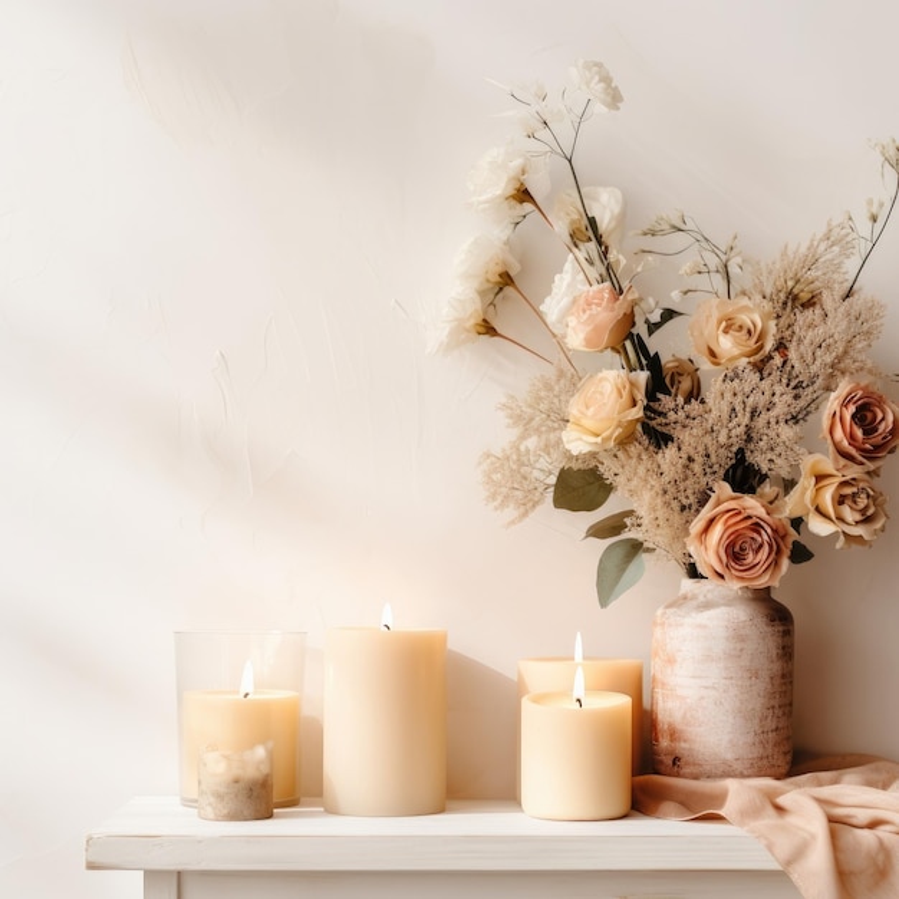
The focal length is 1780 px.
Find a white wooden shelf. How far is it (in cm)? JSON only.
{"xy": [425, 855], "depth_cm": 103.8}
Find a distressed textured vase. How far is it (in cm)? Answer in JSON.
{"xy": [721, 684], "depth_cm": 111.5}
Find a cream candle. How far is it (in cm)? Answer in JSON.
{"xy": [385, 721], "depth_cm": 110.0}
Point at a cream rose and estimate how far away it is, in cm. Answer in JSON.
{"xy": [740, 540], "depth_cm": 108.3}
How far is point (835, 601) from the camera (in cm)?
121.2
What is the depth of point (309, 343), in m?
1.211
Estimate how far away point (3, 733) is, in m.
1.181
